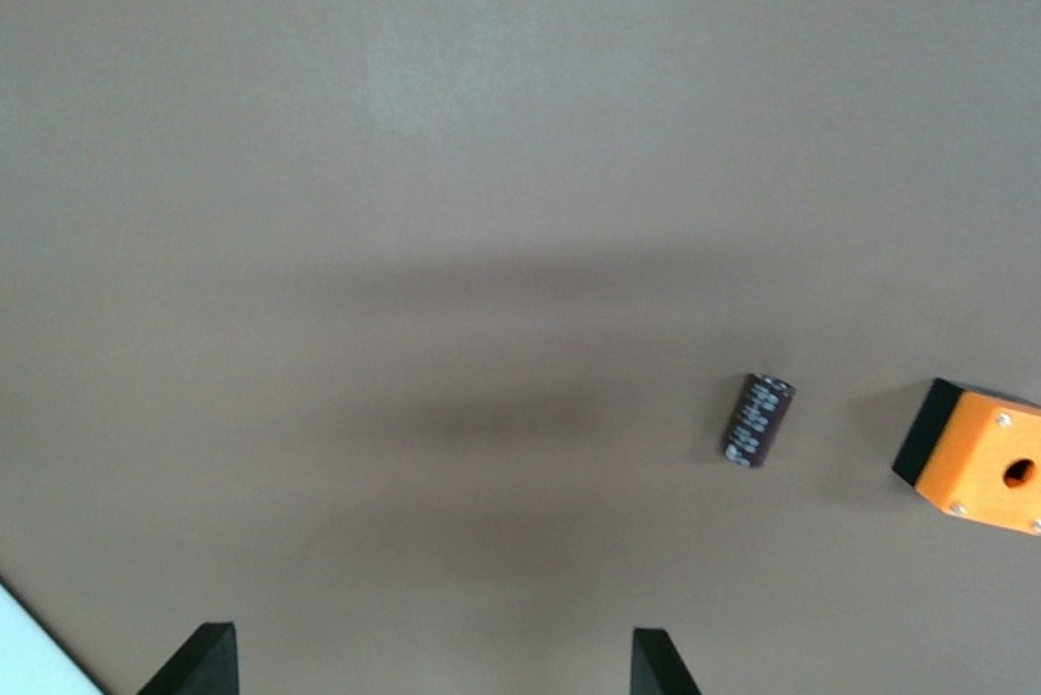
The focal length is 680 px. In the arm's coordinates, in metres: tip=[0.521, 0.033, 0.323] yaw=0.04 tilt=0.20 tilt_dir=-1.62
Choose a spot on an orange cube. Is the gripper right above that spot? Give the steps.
Orange cube: pixel (977, 457)
Spot straight below the gripper: (473, 340)
Gap right in the image: about 0.322 m
Gap up in the image: about -0.064 m
Image right, in the arm's axes = (cos(yaw), sin(yaw)) = (cos(0.04), sin(0.04)) = (0.999, 0.040)
Image up, in the arm's axes = (-sin(yaw), cos(yaw)) = (-0.040, 0.999)
Move = gap right * image right + gap up * image up = 0.322 * (0.999, 0.040) + (-0.064) * (-0.040, 0.999) = (0.324, -0.051) m
Target = tip + move = (0.521, 0.033) + (0.324, -0.051) = (0.845, -0.018) m
Length of the move = sqrt(0.324^2 + (-0.051)^2) = 0.328 m
Lined up (within 0.02 m)? 0.328 >= 0.02, so no
